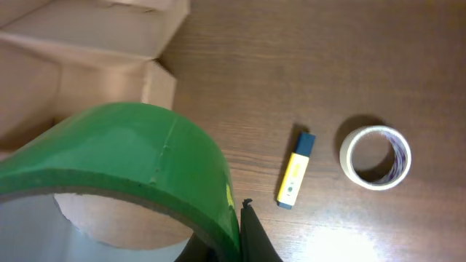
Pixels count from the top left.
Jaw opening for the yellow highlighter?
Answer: 26 millimeters
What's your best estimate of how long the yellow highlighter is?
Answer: 114 millimeters
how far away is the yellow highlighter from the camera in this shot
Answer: 345 millimeters
